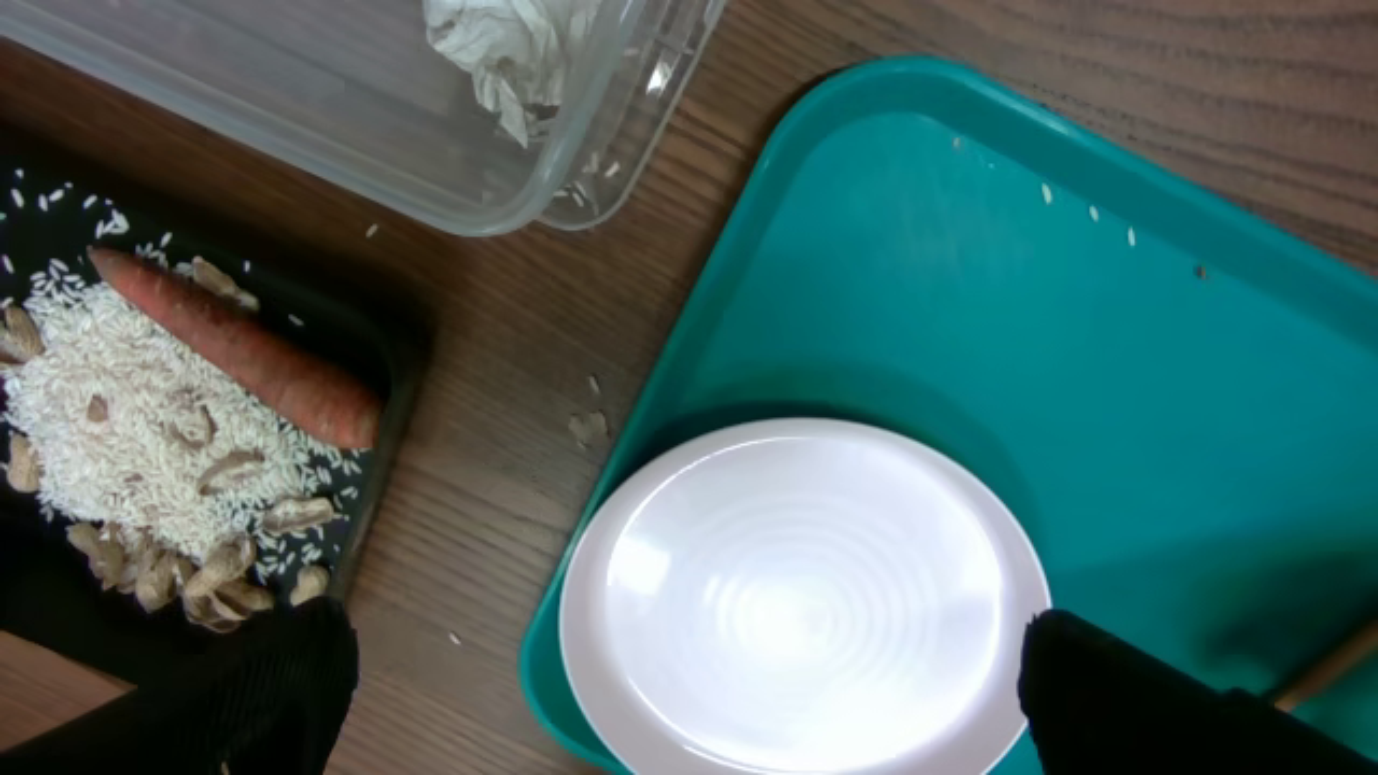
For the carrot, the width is 0.021 meters.
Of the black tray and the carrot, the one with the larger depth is the black tray.
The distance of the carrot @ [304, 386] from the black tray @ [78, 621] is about 0.177 meters.
